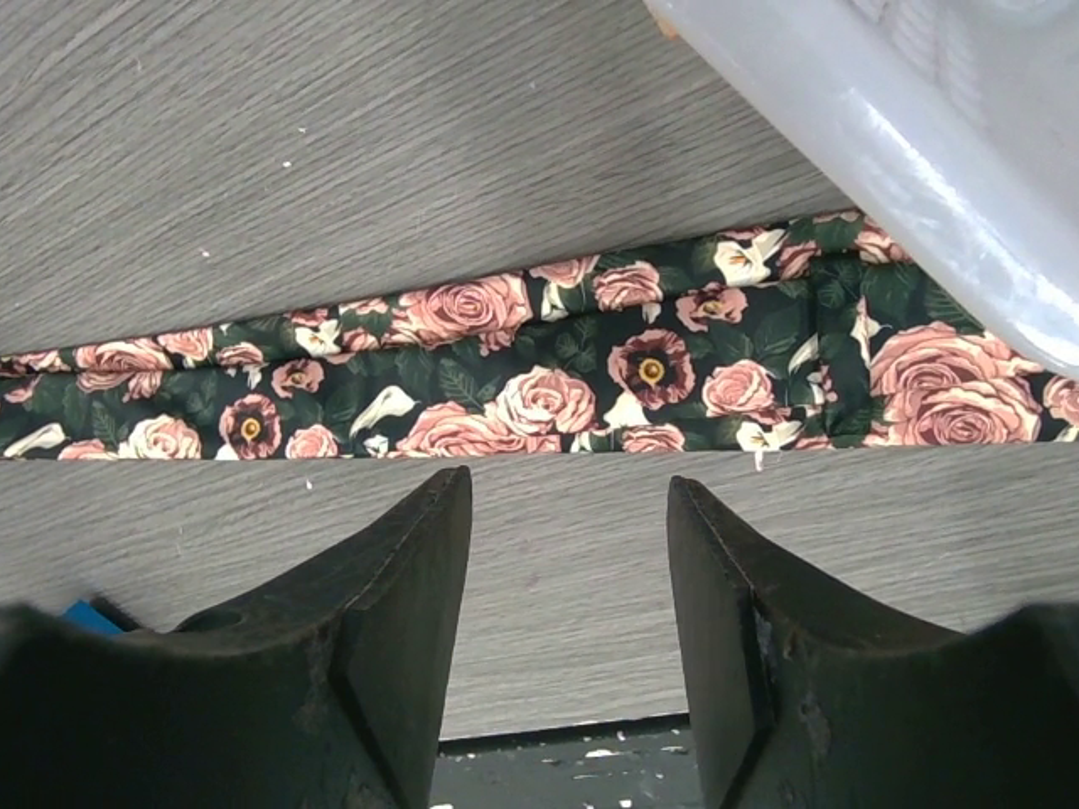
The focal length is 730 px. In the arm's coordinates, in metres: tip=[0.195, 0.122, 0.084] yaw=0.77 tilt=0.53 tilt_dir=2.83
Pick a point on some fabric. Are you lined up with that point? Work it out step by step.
Fabric: at (766, 337)
Where the gripper would land: (628, 375)
Gap right in the image ≈ 0.037 m
Gap up in the image ≈ 0.015 m
Image right, in the arm's axes = (cos(yaw), sin(yaw)) = (cos(0.77), sin(0.77)) = (0.718, 0.696)
Image up, in the arm's axes = (-sin(yaw), cos(yaw)) = (-0.696, 0.718)
Move = gap right × image right + gap up × image up = 0.037 × (0.718, 0.696) + 0.015 × (-0.696, 0.718) = (0.016, 0.037) m
Goal = tip + move = (0.195, 0.122) + (0.016, 0.037) = (0.211, 0.159) m
Distance to move = √(0.016² + 0.037²) = 0.040 m
Lined up (within 0.02 m)? 0.040 ≥ 0.02, so no
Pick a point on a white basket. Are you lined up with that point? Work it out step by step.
White basket: at (1049, 133)
Where the gripper would land: (628, 375)
Gap right in the image ≈ 0.072 m
Gap up in the image ≈ 0.070 m
Image right, in the arm's axes = (cos(yaw), sin(yaw)) = (cos(0.77), sin(0.77)) = (0.718, 0.696)
Image up, in the arm's axes = (-sin(yaw), cos(yaw)) = (-0.696, 0.718)
Move = gap right × image right + gap up × image up = 0.072 × (0.718, 0.696) + 0.070 × (-0.696, 0.718) = (0.003, 0.100) m
Goal = tip + move = (0.195, 0.122) + (0.003, 0.100) = (0.198, 0.222) m
Distance to move = √(0.003² + 0.100²) = 0.100 m
Lined up (within 0.02 m)? 0.100 ≥ 0.02, so no
